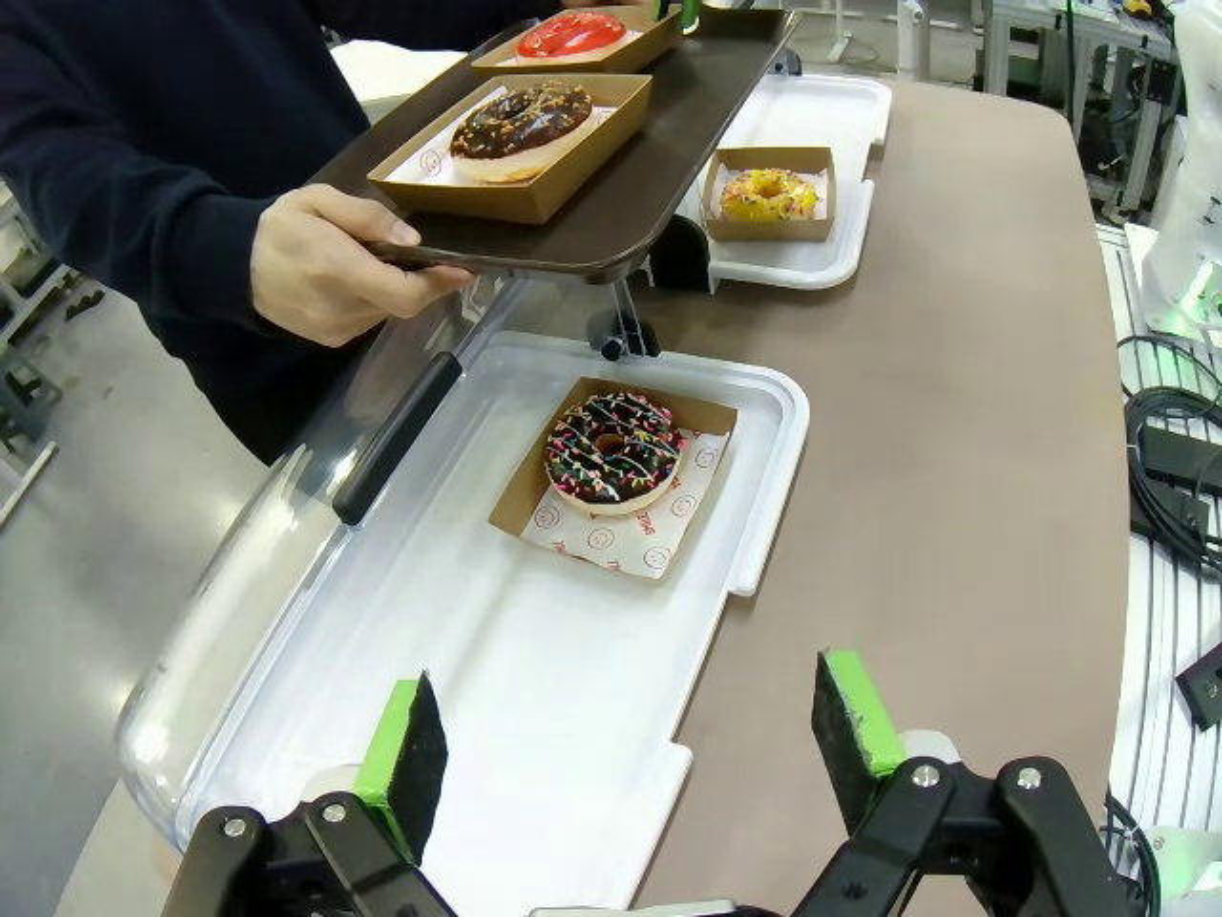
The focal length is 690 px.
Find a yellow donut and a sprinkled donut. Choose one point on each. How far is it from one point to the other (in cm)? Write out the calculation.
Yellow donut: at (760, 195), depth ≈ 63.9 cm
Sprinkled donut: at (613, 447), depth ≈ 46.8 cm
Offset in the image plane ≈ 29.5 cm
Depth offset = 63.9 − 46.8 = 17.1 cm
Distance = √(offset in the image plane² + depth offset²) = √(29.5² + 17.1²) = 34.1 cm
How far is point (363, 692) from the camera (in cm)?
43.2
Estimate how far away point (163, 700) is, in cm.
27.0
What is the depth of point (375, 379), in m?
0.360
